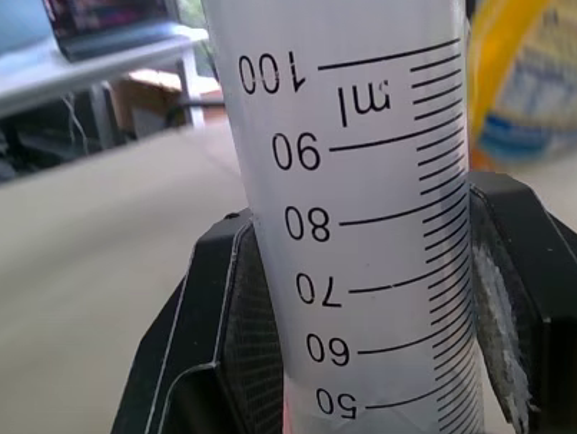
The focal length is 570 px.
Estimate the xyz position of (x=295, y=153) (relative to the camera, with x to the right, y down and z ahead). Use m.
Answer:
(0.001, -0.008, 0.070)

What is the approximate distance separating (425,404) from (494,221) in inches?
1.22

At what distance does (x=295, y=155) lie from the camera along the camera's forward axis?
70 millimetres

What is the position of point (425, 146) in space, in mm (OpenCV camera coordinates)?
(17, -9, 70)

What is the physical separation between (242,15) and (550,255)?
1.81 inches

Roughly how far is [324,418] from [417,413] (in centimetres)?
1.4

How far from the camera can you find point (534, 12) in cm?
37.8

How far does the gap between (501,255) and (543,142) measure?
43.8cm

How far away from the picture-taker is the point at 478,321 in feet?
0.284

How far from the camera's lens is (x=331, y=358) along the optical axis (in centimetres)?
8.2

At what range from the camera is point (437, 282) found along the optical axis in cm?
7.8

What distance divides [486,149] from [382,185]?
0.419 metres

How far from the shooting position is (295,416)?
9.1cm

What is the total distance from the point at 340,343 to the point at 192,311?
0.023 meters

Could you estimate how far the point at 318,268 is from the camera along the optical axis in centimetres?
7.6

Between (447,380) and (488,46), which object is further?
(488,46)

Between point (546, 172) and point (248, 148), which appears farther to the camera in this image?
point (546, 172)

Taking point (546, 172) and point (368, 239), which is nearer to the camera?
point (368, 239)

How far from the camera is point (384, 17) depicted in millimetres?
64

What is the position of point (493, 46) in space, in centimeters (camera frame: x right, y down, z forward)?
(15.0, -12.4, 40.2)

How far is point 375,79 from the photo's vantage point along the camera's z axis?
2.57 inches
